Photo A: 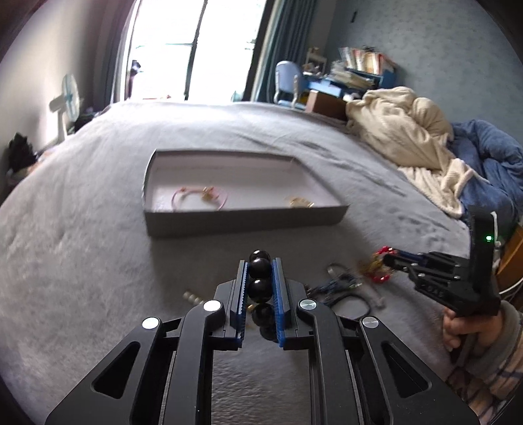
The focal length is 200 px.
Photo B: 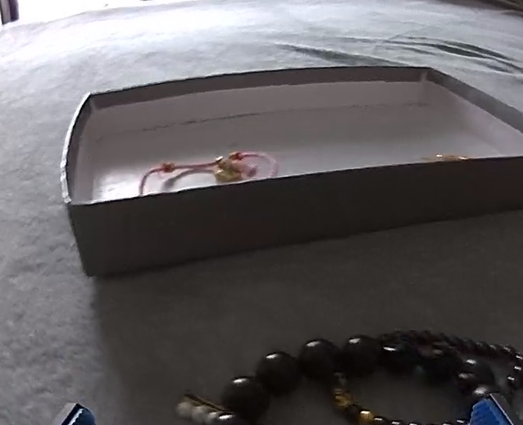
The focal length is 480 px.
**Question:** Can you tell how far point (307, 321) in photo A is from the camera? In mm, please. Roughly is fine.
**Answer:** 69

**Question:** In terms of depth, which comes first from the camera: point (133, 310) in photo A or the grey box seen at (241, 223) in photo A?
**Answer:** point (133, 310) in photo A

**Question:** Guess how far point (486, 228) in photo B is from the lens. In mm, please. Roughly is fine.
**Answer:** 243

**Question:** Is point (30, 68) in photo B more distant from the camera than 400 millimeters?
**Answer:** Yes

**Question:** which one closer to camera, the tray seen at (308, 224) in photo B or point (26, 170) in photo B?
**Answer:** tray seen at (308, 224) in photo B

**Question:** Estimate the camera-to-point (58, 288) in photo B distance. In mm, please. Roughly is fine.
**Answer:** 204

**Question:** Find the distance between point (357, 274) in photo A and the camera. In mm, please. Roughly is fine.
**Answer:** 238

